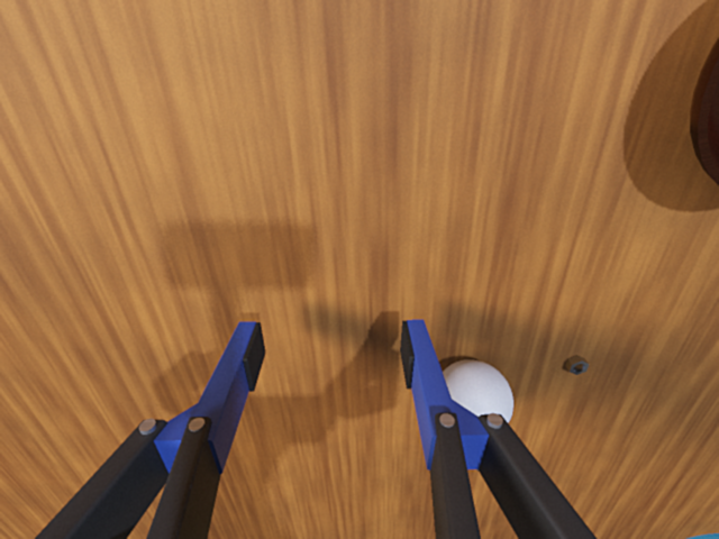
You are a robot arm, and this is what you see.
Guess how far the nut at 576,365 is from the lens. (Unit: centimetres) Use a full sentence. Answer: The photo places the nut at 576,365 at a depth of 20.6 cm.
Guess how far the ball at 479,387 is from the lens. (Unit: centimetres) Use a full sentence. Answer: The photo places the ball at 479,387 at a depth of 17.4 cm.
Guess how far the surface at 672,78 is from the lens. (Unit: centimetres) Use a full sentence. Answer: The photo places the surface at 672,78 at a depth of 13.3 cm.
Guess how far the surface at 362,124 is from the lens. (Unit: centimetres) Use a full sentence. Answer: The photo places the surface at 362,124 at a depth of 14.1 cm.
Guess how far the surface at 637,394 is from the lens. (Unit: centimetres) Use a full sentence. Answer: The photo places the surface at 637,394 at a depth of 21.9 cm.
